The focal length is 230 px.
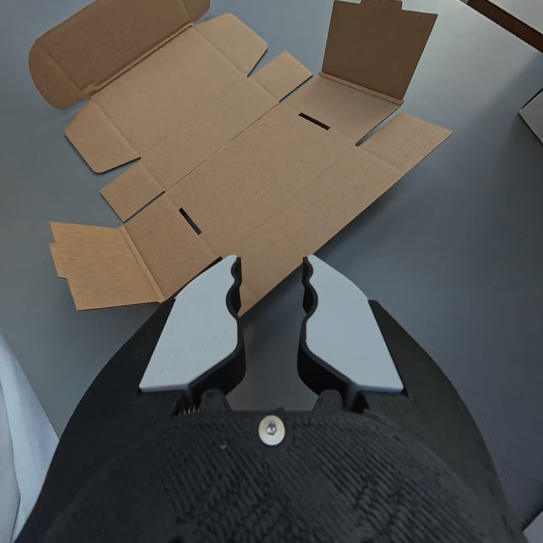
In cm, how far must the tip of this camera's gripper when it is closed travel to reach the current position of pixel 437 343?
15.4

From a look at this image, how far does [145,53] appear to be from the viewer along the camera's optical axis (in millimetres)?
262

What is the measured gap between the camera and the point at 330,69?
234mm

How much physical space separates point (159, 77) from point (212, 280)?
0.289 metres

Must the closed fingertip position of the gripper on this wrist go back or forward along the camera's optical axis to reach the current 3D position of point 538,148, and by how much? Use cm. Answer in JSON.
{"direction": "forward", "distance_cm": 6.7}

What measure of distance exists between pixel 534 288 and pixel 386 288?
118 millimetres

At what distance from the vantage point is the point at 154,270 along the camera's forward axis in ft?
0.696

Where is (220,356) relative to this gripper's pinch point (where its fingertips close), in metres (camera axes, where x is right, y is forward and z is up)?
(-0.016, -0.075, -0.034)

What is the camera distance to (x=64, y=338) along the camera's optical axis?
0.675 feet

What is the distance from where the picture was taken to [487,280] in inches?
7.53

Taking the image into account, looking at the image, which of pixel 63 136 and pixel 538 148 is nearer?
pixel 538 148

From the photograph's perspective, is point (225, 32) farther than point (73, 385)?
Yes

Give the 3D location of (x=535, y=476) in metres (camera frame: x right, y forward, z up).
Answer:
(0.187, 0.162, -0.145)

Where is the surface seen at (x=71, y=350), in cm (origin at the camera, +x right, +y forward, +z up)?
(-17.9, 20.3, -7.0)

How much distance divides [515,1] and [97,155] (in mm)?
479

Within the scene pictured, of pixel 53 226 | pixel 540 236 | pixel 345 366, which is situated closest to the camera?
pixel 345 366

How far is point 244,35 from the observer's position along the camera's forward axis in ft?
0.860

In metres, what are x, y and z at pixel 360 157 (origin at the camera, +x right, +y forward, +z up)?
(0.080, 0.205, 0.103)

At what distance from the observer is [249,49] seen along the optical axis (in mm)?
257

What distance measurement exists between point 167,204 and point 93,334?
0.449 feet

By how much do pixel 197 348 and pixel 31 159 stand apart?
32.8cm

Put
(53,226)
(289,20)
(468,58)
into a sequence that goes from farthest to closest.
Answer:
(289,20), (468,58), (53,226)

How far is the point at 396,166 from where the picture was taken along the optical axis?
0.191 metres

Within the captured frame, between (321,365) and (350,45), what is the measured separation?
280 millimetres

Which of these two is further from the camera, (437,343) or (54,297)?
(54,297)

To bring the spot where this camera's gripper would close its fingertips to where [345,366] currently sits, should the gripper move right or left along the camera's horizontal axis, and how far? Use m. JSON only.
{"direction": "right", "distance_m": 0.022}

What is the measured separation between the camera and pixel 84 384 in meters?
0.197
